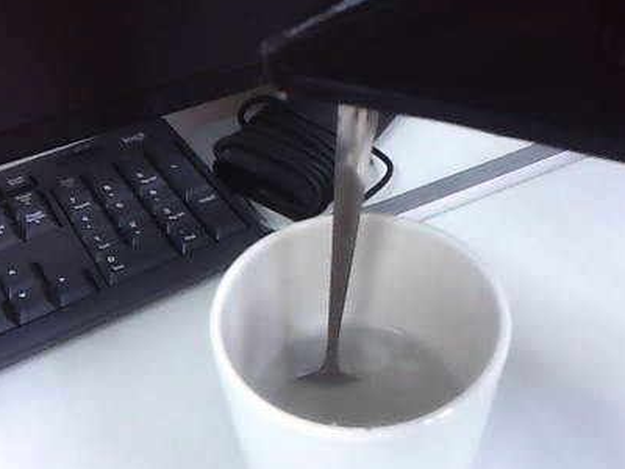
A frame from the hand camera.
distance camera to the spot at 255,383: 23.1 centimeters
depth to the spot at 444,429: 17.5 centimeters
the spot at 444,429 to the spot at 238,238 straight line: 21.7 centimeters
the spot at 60,38 depth from viewpoint: 31.2 centimeters
distance between the spot at 178,141 and the spot at 500,5: 32.2 centimeters
depth offset the spot at 111,78 relative to the spot at 500,5: 18.4 centimeters
